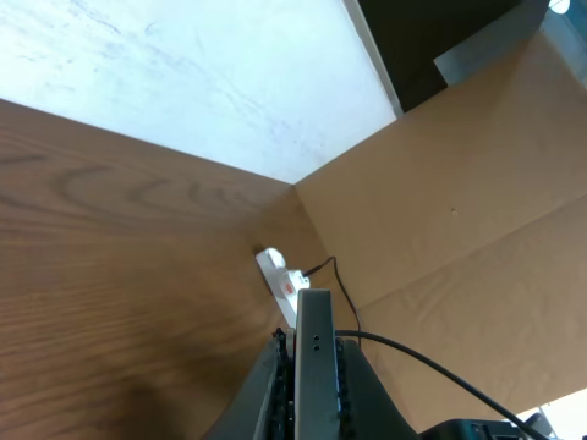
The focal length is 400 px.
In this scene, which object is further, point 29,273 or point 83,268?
point 83,268

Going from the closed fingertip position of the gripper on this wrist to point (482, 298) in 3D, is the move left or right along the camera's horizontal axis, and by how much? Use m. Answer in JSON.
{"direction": "right", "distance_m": 0.486}

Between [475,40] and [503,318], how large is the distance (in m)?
0.736

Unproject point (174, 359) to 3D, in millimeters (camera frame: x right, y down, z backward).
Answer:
(-134, 158, -459)

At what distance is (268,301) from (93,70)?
44.9cm

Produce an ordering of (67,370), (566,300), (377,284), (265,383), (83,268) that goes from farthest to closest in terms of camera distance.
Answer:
1. (377,284)
2. (566,300)
3. (83,268)
4. (67,370)
5. (265,383)

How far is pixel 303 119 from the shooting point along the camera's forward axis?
83.8cm

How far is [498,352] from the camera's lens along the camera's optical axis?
38.12 inches

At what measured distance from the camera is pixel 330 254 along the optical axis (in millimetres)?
1170

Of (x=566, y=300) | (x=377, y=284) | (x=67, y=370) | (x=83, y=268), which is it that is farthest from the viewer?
(x=377, y=284)

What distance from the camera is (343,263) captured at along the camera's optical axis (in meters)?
1.156

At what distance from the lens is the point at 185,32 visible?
0.465 m

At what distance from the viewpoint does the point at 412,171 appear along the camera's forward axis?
1.085 m

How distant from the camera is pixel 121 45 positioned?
0.445 metres

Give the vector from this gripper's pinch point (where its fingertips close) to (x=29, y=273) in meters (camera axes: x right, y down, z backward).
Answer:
(-0.238, 0.013, -0.271)

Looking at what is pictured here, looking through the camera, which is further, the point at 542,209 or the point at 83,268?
the point at 542,209

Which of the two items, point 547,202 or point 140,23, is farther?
point 547,202

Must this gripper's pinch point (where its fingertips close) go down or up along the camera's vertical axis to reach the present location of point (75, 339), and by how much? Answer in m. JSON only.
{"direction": "down", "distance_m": 0.073}

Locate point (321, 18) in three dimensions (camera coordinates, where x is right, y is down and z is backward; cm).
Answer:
(4.0, -28.5, -56.0)

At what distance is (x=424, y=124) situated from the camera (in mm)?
1072

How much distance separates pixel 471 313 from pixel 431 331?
11.7cm

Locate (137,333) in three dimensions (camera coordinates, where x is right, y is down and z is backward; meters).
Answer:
(-0.165, 0.120, -0.435)

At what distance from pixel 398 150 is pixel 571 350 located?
66.4 cm

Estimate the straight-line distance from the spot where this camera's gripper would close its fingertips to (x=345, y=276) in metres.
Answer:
1.073

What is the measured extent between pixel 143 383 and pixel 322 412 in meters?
0.389

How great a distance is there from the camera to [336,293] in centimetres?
107.6

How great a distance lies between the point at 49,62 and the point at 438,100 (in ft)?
3.015
